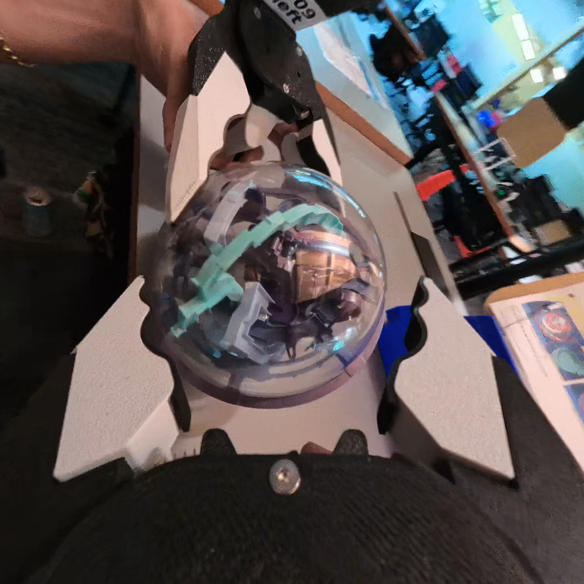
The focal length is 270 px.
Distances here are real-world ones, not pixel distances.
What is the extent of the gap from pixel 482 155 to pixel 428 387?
8.253 ft

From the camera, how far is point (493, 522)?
0.160ft

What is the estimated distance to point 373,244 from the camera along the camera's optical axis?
0.157 metres

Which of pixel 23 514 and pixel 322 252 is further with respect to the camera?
pixel 322 252

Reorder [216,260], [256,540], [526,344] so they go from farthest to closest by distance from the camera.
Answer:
[526,344]
[216,260]
[256,540]

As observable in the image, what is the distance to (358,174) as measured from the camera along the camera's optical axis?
1.921 feet

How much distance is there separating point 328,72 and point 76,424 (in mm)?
800

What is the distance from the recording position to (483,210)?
169.8 cm

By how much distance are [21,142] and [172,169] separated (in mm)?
1143

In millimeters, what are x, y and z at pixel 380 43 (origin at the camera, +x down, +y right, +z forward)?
(-2678, 945, 2897)

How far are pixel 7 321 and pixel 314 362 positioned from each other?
0.769 feet

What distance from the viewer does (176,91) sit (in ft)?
0.555

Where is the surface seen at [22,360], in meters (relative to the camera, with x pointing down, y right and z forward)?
(0.051, -0.201, 0.194)

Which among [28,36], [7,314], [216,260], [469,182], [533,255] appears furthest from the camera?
[469,182]

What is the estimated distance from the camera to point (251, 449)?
222 millimetres

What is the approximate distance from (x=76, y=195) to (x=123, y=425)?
0.966 metres

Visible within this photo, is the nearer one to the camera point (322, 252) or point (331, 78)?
point (322, 252)

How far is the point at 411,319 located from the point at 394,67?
13.310 ft

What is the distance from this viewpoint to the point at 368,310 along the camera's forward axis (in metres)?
0.144

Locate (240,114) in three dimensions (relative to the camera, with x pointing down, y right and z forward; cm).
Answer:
(-10.4, -3.1, 15.5)

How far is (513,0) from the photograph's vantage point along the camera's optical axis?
15.704 ft

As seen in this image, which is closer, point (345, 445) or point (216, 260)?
point (345, 445)

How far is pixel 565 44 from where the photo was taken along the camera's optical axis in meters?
4.811
